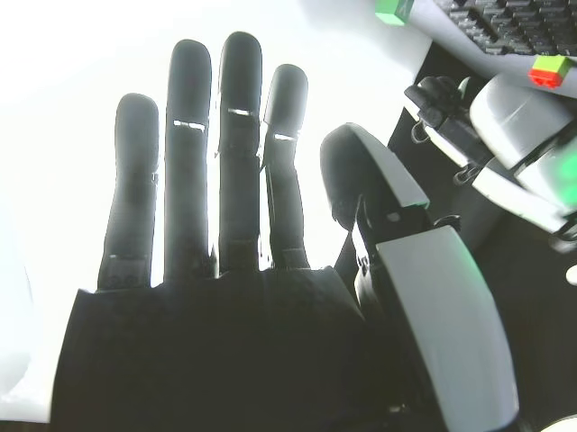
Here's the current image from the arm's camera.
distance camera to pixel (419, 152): 528 millimeters.
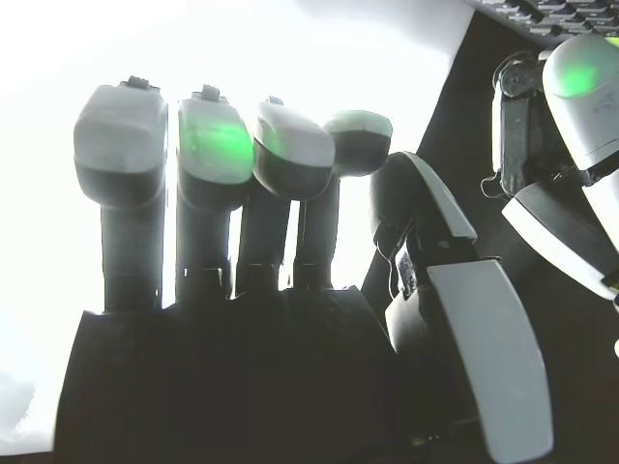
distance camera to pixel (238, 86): 320 millimeters.
